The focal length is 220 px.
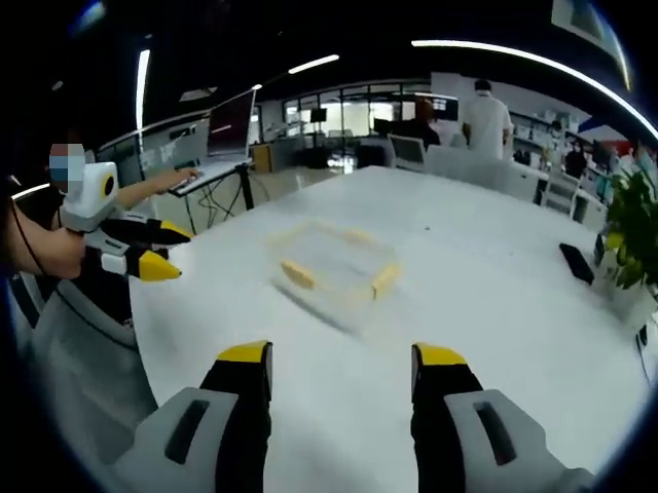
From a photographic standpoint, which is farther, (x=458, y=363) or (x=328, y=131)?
(x=328, y=131)

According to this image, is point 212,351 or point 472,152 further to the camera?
point 472,152

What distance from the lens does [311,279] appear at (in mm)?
240

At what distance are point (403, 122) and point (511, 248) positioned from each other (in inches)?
80.41

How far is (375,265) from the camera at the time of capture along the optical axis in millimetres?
371

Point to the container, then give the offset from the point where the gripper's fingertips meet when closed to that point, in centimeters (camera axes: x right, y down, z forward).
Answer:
[334, 268], offset (-1.8, -2.4, 24.2)

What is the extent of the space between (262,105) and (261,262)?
19.921 feet

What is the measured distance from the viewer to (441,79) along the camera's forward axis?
3.559 meters

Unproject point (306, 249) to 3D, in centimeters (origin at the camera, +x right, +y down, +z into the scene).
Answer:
(-6.2, -0.3, 42.6)

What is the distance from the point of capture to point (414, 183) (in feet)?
2.709

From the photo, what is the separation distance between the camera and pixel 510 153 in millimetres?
2043

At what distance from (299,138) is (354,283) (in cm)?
541.9

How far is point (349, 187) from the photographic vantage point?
30.68 inches

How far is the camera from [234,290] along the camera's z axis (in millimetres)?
330

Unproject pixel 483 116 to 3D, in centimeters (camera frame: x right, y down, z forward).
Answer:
(153.5, -141.6, 159.2)

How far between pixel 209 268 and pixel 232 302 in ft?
0.434

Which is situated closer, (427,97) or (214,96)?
(427,97)

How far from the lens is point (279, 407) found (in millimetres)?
174
